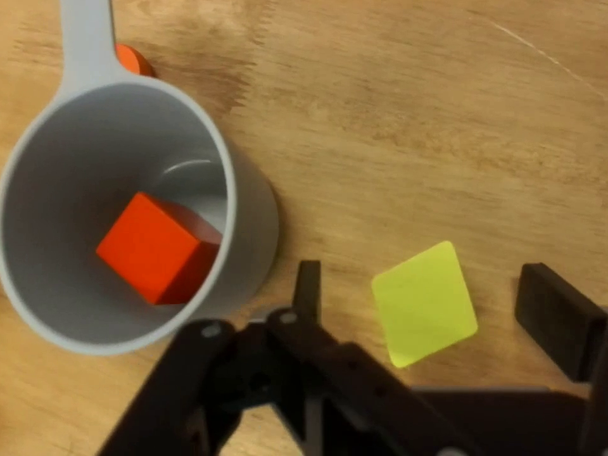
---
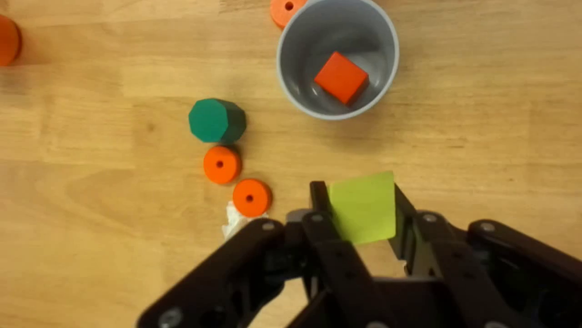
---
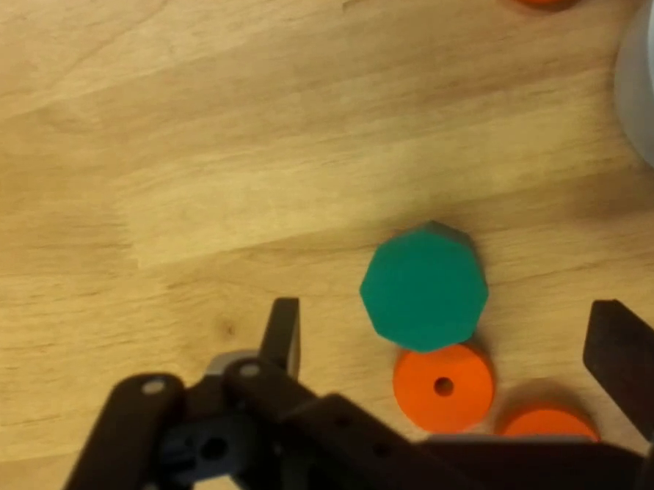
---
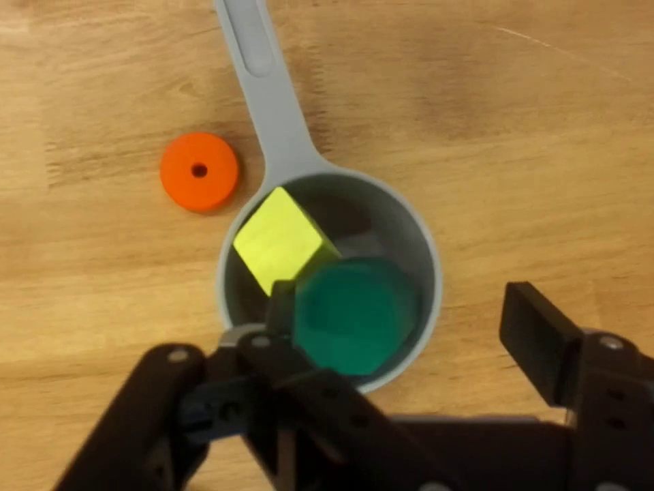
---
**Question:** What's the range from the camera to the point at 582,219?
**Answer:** 265 millimeters

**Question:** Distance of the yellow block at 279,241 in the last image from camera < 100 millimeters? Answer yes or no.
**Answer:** no

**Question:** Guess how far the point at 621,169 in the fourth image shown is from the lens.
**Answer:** 269 millimeters

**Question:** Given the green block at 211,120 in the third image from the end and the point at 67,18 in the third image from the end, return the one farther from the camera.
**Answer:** the point at 67,18 in the third image from the end

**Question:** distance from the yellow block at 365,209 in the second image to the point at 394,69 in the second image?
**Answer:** 125 millimeters

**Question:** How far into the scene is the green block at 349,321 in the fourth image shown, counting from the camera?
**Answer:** 179 millimeters

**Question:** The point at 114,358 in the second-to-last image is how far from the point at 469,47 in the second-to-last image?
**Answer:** 194 millimeters

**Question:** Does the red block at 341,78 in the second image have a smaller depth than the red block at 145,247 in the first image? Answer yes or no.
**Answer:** no

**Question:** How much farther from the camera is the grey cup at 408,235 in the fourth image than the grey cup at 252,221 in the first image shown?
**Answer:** 66 millimeters

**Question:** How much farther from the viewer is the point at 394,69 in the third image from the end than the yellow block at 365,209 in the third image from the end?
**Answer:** 85 millimeters

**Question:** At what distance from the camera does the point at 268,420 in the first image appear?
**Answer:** 184 millimeters

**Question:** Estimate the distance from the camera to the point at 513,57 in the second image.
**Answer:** 256 millimeters

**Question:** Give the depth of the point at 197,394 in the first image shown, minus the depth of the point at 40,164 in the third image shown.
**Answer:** -146 millimeters

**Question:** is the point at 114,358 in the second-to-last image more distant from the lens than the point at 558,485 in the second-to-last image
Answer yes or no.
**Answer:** yes

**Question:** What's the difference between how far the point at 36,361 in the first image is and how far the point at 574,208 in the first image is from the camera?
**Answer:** 58 millimeters

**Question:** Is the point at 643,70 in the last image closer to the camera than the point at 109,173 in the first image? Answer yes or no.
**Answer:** no

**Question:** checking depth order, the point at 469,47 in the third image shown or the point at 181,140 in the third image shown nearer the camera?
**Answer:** the point at 469,47 in the third image shown

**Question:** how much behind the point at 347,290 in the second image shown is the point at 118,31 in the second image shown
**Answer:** 265 millimeters

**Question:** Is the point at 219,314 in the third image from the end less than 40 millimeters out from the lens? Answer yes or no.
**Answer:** no

